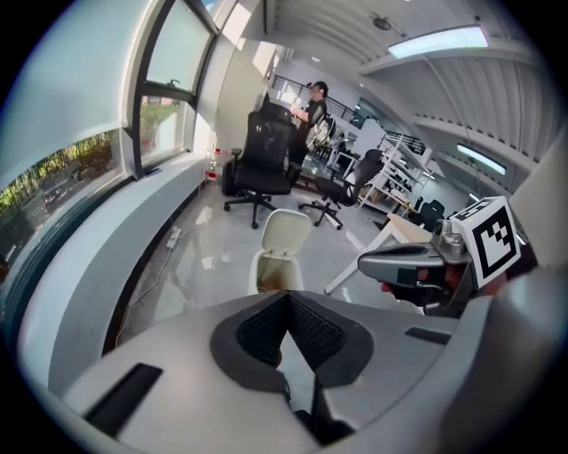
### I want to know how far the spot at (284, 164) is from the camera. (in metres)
1.436 metres.

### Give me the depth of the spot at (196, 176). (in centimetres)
125.1 centimetres.

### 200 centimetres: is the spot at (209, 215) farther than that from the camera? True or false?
False.

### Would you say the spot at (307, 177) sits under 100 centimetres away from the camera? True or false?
False.

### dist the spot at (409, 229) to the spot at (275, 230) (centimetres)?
70.0 centimetres.

